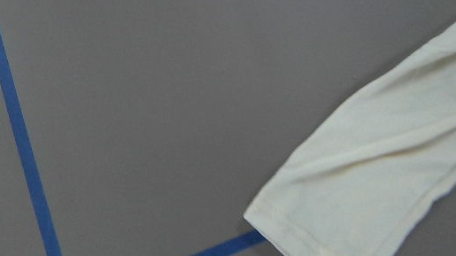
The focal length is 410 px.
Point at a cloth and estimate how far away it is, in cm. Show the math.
Location: (347, 197)
Endpoints: (353, 95), (453, 185)
Size in the image = √((453 − 353)² + (185 − 95)²) = 135 px
Physical size ≈ 9.8 cm
Distance from the camera = focal length × physical size / size in the image = 410 × 9.8 / 135 = 29.8 cm
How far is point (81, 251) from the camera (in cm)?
29.5
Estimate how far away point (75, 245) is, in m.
0.296
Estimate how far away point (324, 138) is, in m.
0.314
